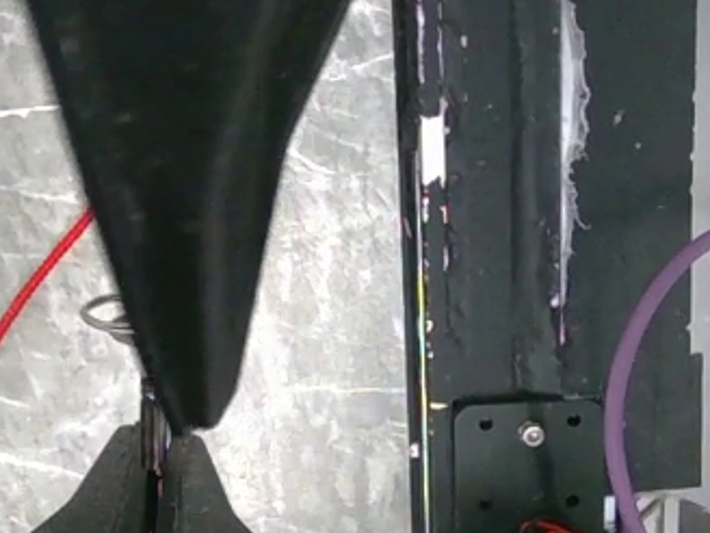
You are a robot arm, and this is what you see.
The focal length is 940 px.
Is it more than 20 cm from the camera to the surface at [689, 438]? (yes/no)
yes

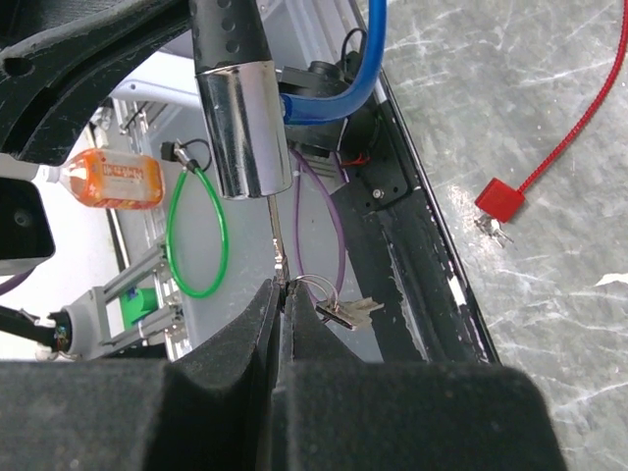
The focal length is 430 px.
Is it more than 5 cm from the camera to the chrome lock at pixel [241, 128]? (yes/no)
yes

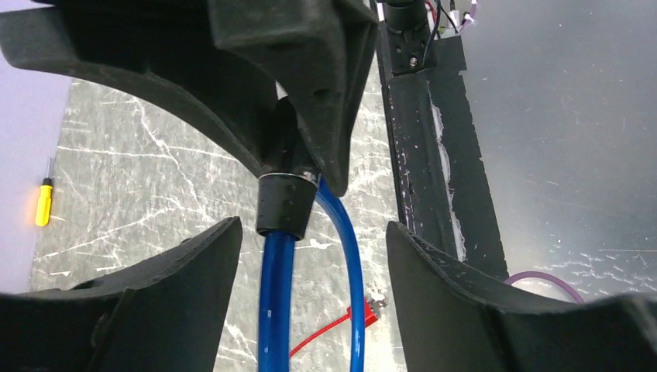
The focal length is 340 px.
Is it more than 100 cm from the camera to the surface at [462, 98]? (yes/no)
no

